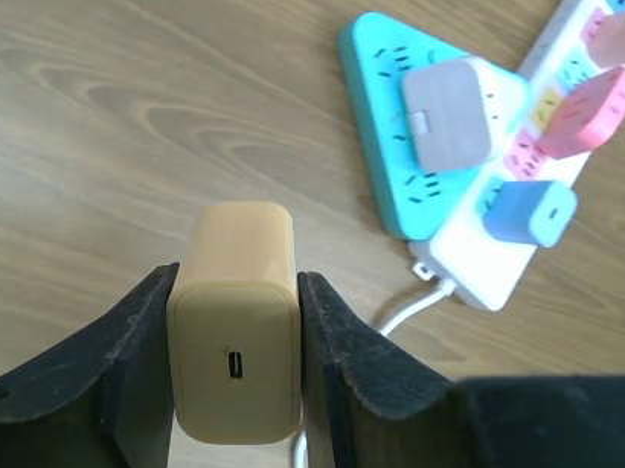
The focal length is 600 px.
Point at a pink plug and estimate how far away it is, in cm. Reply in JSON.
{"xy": [586, 121], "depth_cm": 38.5}
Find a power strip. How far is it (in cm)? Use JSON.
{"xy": [450, 243], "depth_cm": 40.2}
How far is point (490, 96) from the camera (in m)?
0.340
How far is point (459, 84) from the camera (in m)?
0.343
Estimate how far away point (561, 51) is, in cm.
44.2
